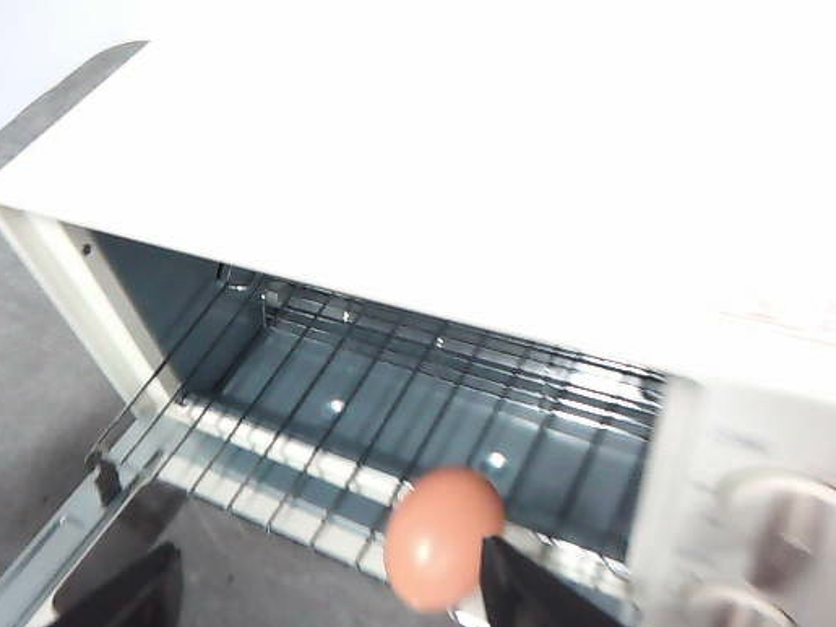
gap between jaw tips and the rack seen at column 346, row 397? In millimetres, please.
Approximately 325 millimetres.
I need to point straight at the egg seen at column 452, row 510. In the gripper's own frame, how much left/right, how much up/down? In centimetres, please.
Aligning the claw with the egg seen at column 452, row 510 in the gripper's frame takes 4.8 centimetres to the right and 7.9 centimetres down.
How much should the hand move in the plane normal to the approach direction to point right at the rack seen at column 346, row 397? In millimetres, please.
It's 10 millimetres to the right and 95 millimetres down in the gripper's frame.
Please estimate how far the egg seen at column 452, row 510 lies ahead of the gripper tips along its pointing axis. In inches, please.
Still 5.9 inches.
